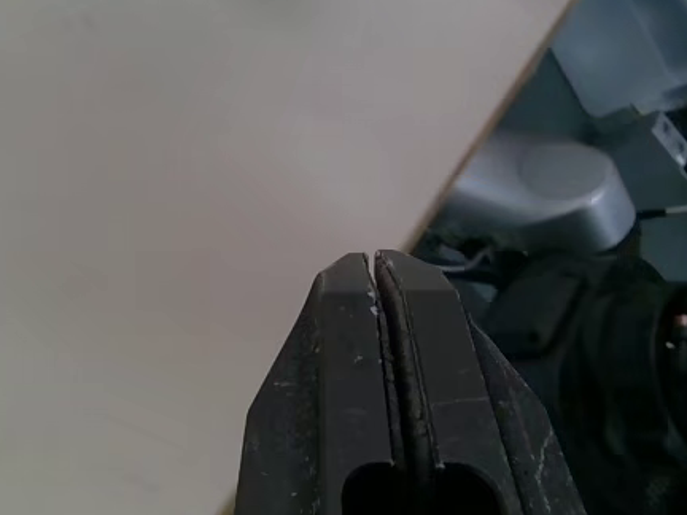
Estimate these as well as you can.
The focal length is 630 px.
Query: Looking at this photo, what's the depth of the spot at pixel [495, 228]? Reply in plain English.
Result: From the viewpoint of this photo, the spot at pixel [495, 228] is 43.3 cm away.
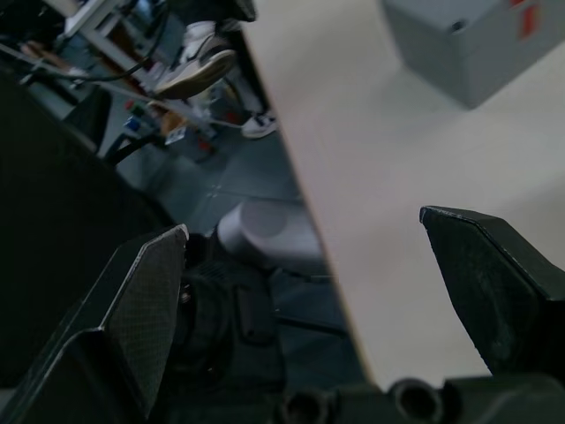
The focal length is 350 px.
Query: Looking at this photo, what's the depth of the spot at pixel [407, 58]? Reply in plain English.
Result: From the viewpoint of this photo, the spot at pixel [407, 58] is 23.9 cm away.
